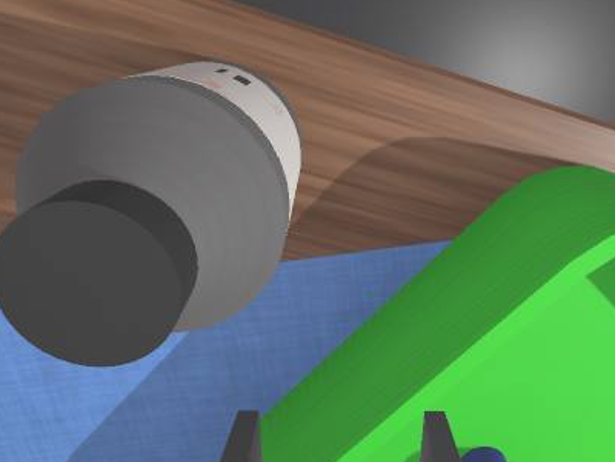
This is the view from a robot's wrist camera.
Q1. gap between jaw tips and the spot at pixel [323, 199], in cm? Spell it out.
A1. Eleven centimetres.

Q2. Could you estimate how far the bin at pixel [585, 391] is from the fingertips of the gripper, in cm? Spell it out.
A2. Sixteen centimetres.

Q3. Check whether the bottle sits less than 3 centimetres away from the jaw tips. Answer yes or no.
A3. No.

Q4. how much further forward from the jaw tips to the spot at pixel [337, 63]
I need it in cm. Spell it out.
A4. Eleven centimetres.

